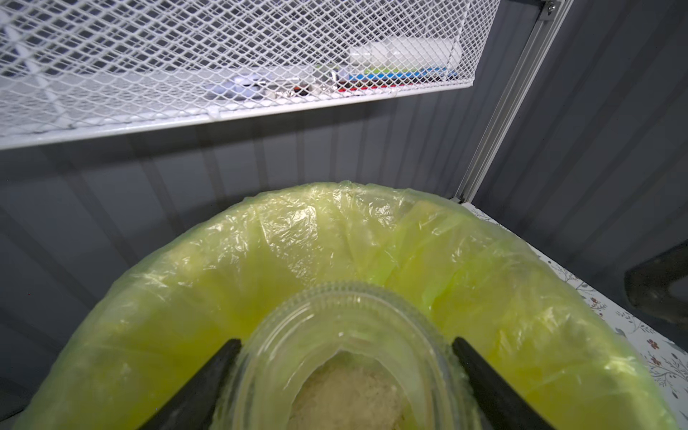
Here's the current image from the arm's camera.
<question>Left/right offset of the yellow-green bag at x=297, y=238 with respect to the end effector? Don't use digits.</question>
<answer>thirty-seven millimetres to the left</answer>
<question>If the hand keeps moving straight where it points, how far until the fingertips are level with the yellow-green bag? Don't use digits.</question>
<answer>one hundred three millimetres</answer>
